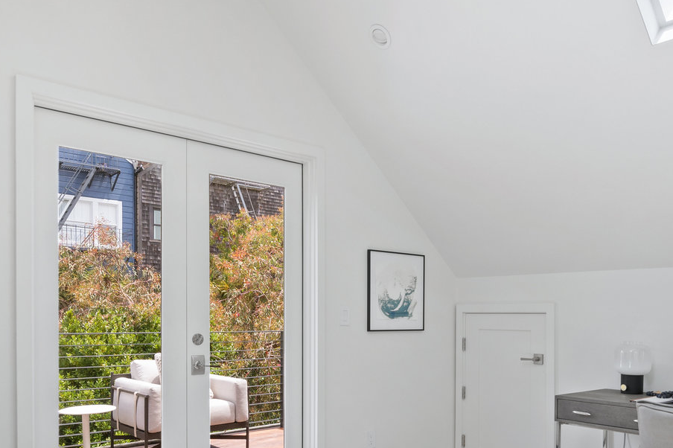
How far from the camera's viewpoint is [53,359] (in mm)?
2894

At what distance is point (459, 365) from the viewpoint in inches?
172

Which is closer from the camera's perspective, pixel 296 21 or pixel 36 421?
pixel 36 421

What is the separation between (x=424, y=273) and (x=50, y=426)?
240 cm

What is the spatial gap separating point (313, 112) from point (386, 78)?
51 cm

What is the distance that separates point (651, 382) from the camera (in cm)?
329

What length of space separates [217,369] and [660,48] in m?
2.50

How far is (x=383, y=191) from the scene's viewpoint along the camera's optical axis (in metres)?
4.17

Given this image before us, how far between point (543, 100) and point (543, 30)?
0.35m

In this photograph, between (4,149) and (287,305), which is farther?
(287,305)

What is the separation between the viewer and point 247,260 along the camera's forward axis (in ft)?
11.7

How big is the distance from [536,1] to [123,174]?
198cm

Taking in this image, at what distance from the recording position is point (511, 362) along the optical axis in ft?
13.3

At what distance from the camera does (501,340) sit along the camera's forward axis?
4.14 meters

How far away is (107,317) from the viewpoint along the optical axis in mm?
3064

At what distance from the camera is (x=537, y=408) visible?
3842 mm

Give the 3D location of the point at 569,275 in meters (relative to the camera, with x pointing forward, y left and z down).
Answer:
(3.80, -1.41, 0.32)

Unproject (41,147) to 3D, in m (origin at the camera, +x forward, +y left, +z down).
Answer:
(3.02, 1.24, -0.29)

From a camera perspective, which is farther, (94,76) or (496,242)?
(496,242)

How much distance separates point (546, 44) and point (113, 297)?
2.22m

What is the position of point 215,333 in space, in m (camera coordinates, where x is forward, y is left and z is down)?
(3.39, 0.61, 0.58)
